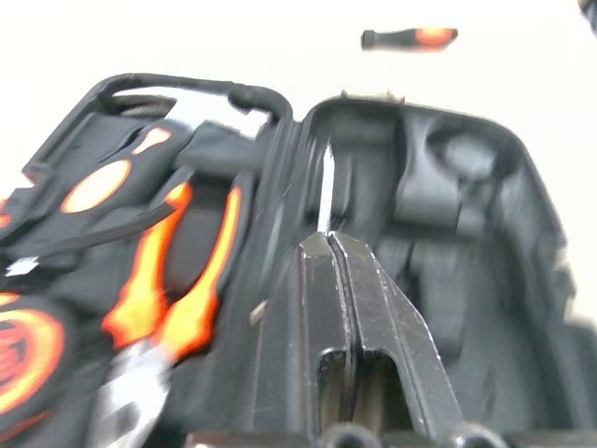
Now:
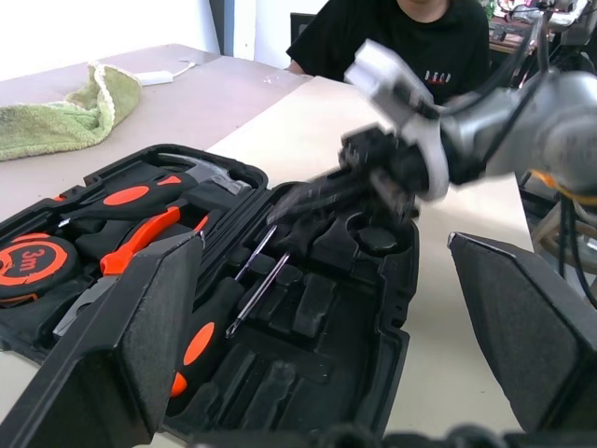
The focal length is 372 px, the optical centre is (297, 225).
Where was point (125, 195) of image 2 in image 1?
[96, 187]
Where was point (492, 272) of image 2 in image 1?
on the gripper
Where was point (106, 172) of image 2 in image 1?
[50, 150]
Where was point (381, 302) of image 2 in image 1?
[527, 269]
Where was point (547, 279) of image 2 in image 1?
on the gripper
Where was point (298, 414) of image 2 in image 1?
out of view
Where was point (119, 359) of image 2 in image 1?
on the gripper
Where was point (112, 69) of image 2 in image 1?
out of view
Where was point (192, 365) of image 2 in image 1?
out of view
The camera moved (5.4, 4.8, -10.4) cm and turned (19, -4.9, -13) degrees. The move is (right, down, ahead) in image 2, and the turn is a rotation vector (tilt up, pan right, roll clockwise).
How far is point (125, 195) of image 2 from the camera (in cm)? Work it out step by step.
In image 1: (96, 187)
Lens distortion: small
Corrected for the turn = (96, 187) rotated by (-19, 4.9, 13) degrees = (134, 270)
Disparity in y = 270 - 195 = 75 px
Pixels from centre = 270 - 225 = 45 px
Depth = (focal length × move down - pixels from centre × move ahead) / disparity = (372 × 4.8 - 45 × (-10.4)) / 75 = (1785.6 - (-468)) / 75 = 2253.6 / 75 = 30.0 cm
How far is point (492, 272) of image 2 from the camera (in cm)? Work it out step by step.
In image 1: it moves with the camera, so can't triangulate
Depth by eye ≈ 8.2 cm
